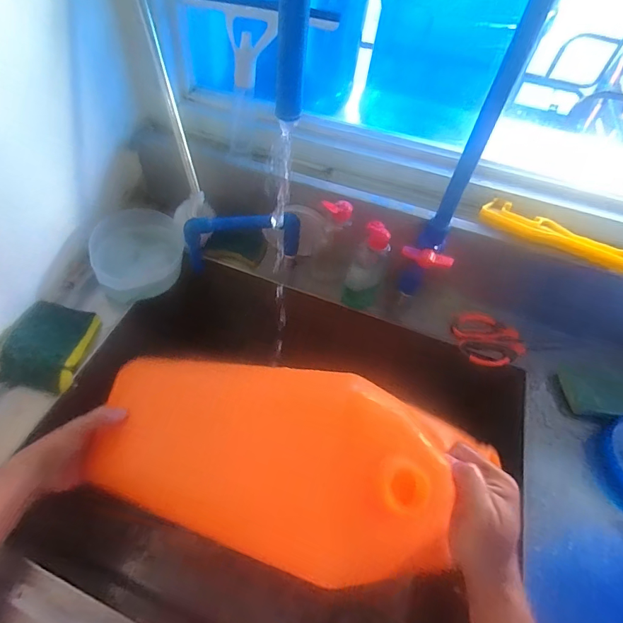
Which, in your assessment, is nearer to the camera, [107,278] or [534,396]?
[107,278]

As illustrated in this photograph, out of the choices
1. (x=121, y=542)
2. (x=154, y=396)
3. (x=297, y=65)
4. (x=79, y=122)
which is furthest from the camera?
(x=121, y=542)

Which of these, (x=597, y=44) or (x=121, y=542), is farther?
(x=597, y=44)

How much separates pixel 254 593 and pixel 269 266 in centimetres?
59.8

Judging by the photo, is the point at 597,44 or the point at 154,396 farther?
the point at 597,44

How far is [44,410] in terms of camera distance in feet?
1.73

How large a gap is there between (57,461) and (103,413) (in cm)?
7.0

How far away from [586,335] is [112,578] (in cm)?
95.5

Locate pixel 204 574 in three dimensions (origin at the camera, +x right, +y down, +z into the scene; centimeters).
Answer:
(-20.4, 48.0, 79.3)

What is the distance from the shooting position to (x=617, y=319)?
2.403 ft

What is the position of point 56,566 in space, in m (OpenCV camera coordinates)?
(-0.440, 0.429, 0.707)

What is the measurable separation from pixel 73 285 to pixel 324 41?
585mm

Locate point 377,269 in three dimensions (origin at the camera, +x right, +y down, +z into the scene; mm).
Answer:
(92, -65, 589)

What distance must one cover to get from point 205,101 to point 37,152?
0.31 metres

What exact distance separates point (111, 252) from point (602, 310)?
0.83 meters

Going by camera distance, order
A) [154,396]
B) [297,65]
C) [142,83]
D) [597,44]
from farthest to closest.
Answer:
[597,44], [142,83], [154,396], [297,65]

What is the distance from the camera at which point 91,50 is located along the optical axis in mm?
514

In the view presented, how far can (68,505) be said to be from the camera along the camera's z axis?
2.318ft

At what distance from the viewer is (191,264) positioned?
0.66 metres

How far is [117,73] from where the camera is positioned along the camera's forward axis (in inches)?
22.48

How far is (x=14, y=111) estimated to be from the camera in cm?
44.9

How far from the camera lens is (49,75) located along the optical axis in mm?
474

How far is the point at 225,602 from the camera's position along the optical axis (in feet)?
2.59
